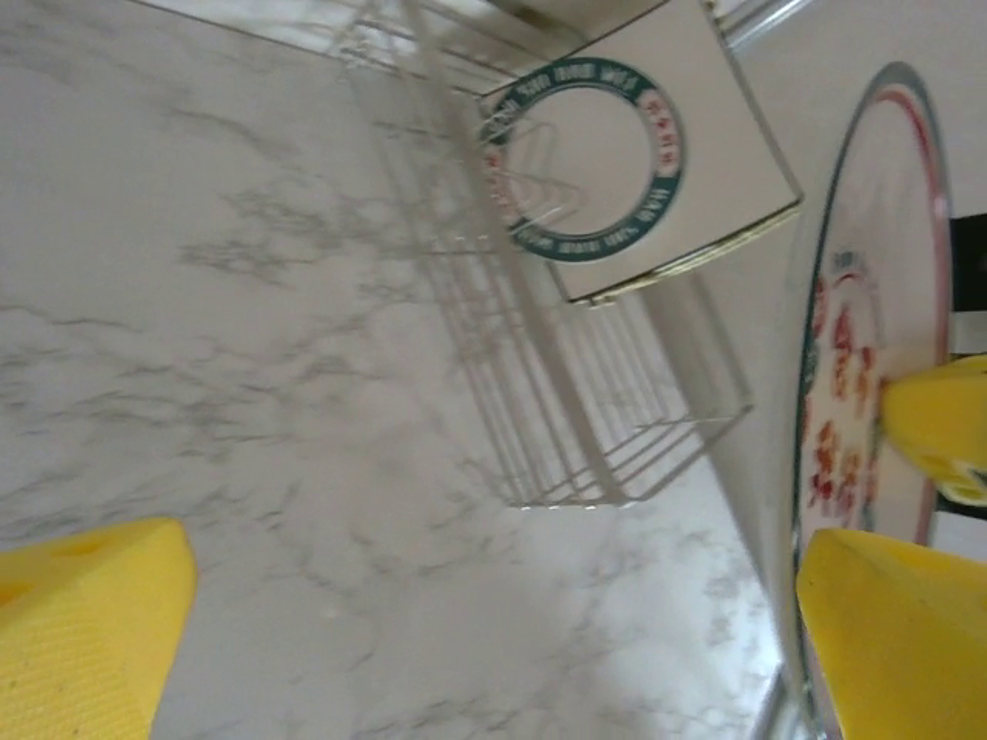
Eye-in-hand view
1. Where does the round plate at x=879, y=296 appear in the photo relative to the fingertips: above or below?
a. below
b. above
b.
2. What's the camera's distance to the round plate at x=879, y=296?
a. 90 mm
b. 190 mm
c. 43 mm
b.
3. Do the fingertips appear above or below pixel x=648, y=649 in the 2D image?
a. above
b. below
a.
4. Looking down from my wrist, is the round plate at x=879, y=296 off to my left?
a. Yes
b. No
b.
